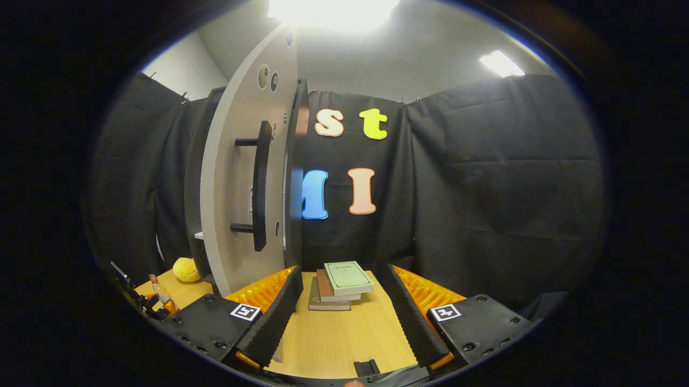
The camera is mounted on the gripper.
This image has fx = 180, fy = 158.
I'm trying to tell which is farther from the camera, the surface at x=206, y=222 or the surface at x=320, y=166.
Answer: The surface at x=320, y=166.
Please report the distance between the lens and the surface at x=478, y=252.
Answer: I'd say 21.0 inches.
So how far away from us is the surface at x=366, y=67 in this picture?
Answer: Roughly 40.8 inches.
What depth does the camera see the surface at x=351, y=157 at?
Answer: It's about 37.3 inches away.
